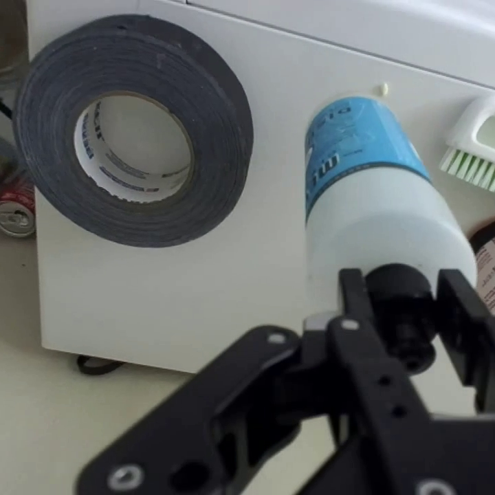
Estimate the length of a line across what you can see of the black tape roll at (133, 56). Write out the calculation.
Actual size ~ 14.7 cm
Opposite edges: (18, 97), (248, 161)
Size in the image = sqrt((248 - 18)**2 + (161 - 97)**2) = 239 px
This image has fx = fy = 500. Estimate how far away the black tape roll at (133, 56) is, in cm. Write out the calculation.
Depth = focal length * actual size / size in the image = 500 * 14.7 / 239 = 30.8 cm
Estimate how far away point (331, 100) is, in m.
0.365
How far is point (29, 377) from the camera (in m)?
0.506
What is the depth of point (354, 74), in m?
0.356
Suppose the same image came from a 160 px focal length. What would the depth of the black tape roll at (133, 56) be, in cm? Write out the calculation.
Depth = focal length * actual size / size in the image = 160 * 14.7 / 239 = 9.8 cm
